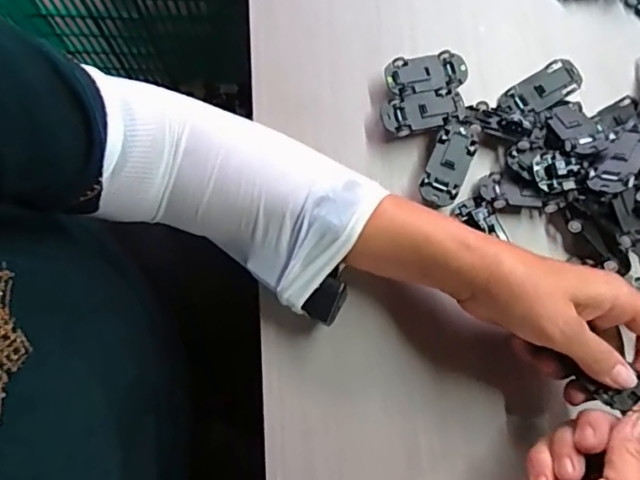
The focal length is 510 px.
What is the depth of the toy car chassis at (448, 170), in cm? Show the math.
Edge pixels: (463, 125), (432, 206)
Physical size ≈ 6.7 cm
Size in the image = √((463 - 432)² + (206 - 125)²) = 87 px
Depth = focal length · physical size / size in the image = 510 · 6.7 / 87 = 39.3 cm
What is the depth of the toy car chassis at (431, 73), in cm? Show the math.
Edge pixels: (385, 79), (467, 68)
Physical size ≈ 6.7 cm
Size in the image = √((467 - 385)² + (79 - 68)²) = 83 px
Depth = focal length · physical size / size in the image = 510 · 6.7 / 83 = 41.2 cm
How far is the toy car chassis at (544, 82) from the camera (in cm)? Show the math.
Edge pixels: (506, 111), (576, 67)
Physical size ≈ 6.6 cm
Size in the image = √((576 - 506)² + (111 - 67)²) = 83 px
Depth = focal length · physical size / size in the image = 510 · 6.6 / 83 = 40.6 cm
